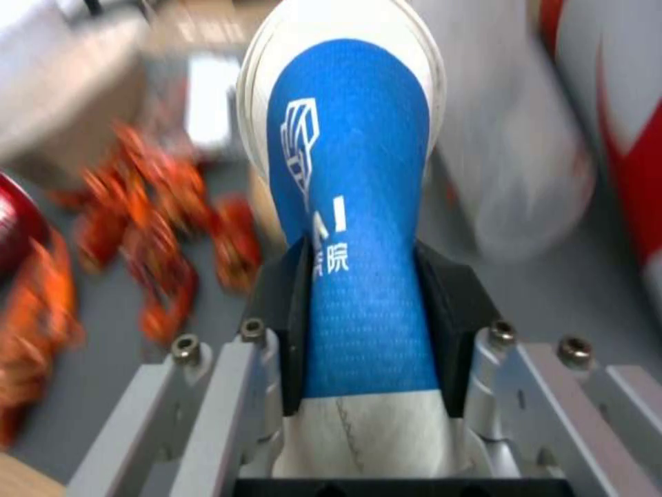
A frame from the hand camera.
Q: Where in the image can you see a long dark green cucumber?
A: long dark green cucumber not found
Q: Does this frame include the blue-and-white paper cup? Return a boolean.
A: true
